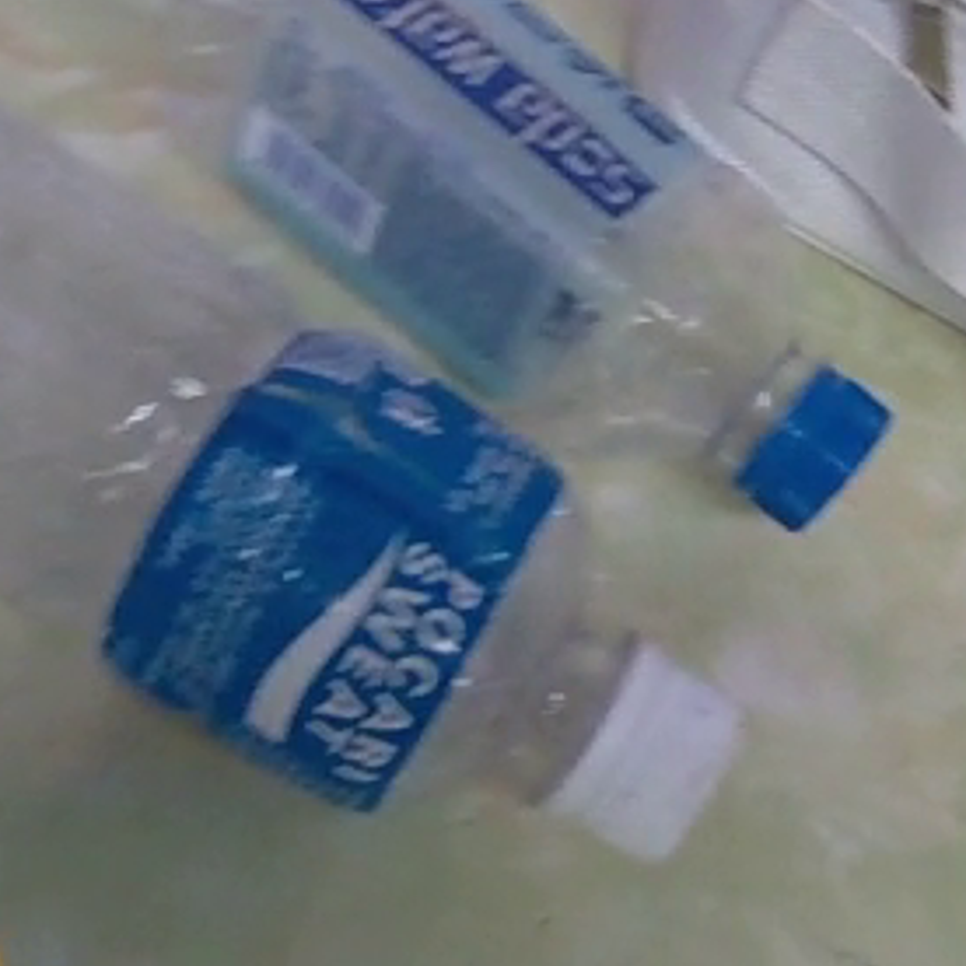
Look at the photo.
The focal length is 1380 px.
Actual length of the blue cap @ (x=834, y=421), please.

Approx. 32 mm

Estimate depth: the blue label @ (x=320, y=575).

Approx. 185 mm

Teleop here, how wide is the blue label @ (x=320, y=575) so I can set the jaws?

Approx. 45 mm

Does the width of the blue cap @ (x=834, y=421) exceed 40 mm?

No

Not the length, the width: how wide is the white cap @ (x=642, y=785)?

Approx. 20 mm

